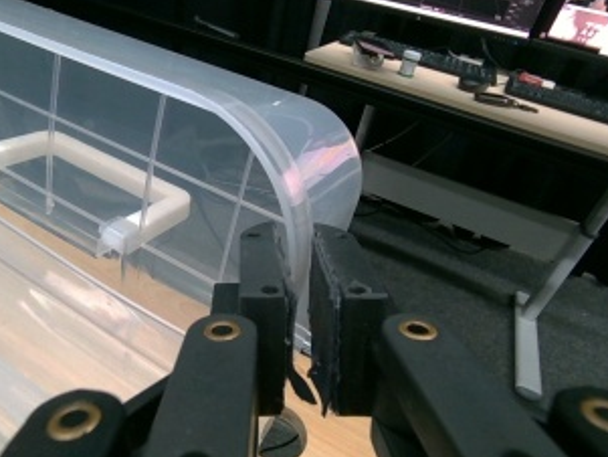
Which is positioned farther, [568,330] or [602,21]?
[568,330]

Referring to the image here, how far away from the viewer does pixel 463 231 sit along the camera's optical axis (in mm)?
1975

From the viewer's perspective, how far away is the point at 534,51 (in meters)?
1.349

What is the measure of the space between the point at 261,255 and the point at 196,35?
115.3 centimetres

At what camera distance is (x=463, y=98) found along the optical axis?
103.0 cm

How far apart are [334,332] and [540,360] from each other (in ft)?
5.367

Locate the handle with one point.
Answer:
[118, 172]

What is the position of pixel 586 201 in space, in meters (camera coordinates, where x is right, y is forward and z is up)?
(1.032, 1.727, 0.101)

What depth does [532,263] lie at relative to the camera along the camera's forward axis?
1949mm

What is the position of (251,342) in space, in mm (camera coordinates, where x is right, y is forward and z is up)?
(-8, 68, -18)

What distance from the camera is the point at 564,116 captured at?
3.574 feet

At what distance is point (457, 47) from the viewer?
1395mm

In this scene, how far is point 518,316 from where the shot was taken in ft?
5.233

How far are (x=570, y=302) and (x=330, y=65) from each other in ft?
4.556

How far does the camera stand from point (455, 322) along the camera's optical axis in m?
1.539

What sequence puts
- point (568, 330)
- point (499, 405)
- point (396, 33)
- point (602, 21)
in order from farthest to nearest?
point (568, 330) > point (396, 33) > point (602, 21) > point (499, 405)

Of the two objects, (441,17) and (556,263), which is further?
(556,263)

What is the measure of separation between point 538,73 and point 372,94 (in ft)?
2.338
